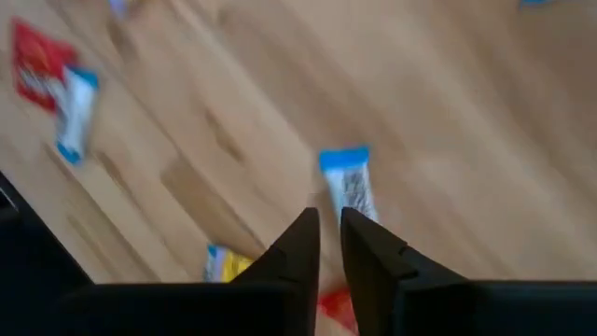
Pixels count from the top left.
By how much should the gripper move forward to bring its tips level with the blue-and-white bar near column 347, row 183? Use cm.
Still 9.1 cm.
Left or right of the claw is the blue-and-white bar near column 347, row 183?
It's right for the blue-and-white bar near column 347, row 183.
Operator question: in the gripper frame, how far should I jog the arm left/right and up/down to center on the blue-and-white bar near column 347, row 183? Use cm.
It's 1.8 cm right and 2.5 cm down in the gripper's frame.
